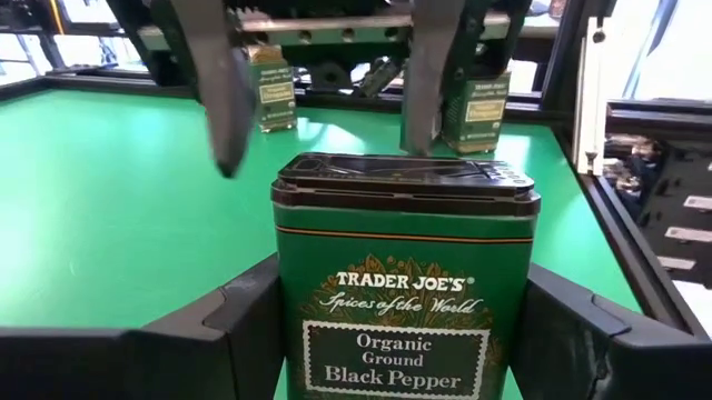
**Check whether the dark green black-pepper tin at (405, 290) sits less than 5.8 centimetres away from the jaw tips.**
Yep.

